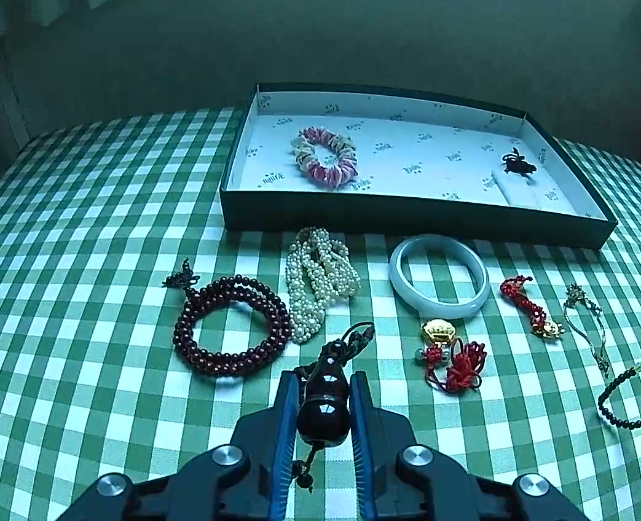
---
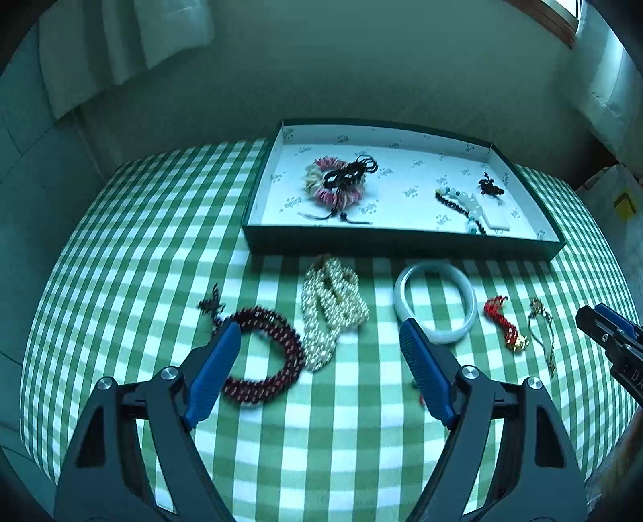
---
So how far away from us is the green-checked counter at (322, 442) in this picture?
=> 118mm
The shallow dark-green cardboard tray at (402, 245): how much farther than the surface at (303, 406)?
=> 52mm
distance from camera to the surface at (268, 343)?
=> 157mm
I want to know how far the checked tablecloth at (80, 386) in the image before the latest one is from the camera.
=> 178mm
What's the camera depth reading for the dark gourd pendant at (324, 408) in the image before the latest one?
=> 107mm
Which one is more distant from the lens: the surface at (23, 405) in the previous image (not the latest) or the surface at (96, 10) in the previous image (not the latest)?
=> The surface at (96, 10) in the previous image (not the latest)
